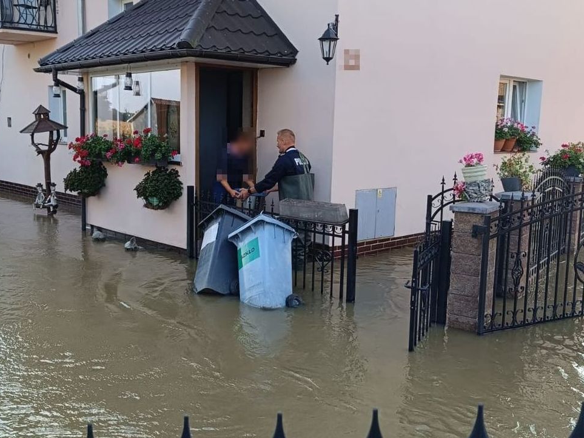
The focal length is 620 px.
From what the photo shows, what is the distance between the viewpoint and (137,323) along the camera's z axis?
5.98 m

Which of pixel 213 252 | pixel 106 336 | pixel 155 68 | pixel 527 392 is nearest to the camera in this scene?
pixel 527 392

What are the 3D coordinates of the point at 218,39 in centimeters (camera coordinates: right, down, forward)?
(-93, -229, 792)

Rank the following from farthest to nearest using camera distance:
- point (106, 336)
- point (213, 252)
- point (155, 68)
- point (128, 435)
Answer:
1. point (155, 68)
2. point (213, 252)
3. point (106, 336)
4. point (128, 435)

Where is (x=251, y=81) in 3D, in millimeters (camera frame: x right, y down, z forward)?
(-597, -2016, 9150)

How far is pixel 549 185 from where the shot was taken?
838 centimetres

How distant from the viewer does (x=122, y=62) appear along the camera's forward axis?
8.48 metres

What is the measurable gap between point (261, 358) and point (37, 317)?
2455 mm

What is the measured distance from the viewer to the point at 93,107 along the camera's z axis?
1019 cm

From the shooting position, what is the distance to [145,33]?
8.71m

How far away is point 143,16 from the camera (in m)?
9.57

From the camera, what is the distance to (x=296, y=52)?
28.1ft

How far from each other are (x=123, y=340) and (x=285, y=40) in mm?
4944

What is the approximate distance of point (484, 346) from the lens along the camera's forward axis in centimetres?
545

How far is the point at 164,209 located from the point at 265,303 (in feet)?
10.4

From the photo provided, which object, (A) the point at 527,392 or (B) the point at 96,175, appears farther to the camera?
(B) the point at 96,175

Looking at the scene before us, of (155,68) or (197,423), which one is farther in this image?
(155,68)

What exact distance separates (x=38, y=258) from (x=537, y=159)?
936 centimetres

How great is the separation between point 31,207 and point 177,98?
651cm

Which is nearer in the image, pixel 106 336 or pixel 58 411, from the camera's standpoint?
pixel 58 411

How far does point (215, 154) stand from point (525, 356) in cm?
551

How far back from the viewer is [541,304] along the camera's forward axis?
6739 mm

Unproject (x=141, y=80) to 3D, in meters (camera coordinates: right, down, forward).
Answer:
(-2.23, -2.05, 9.23)
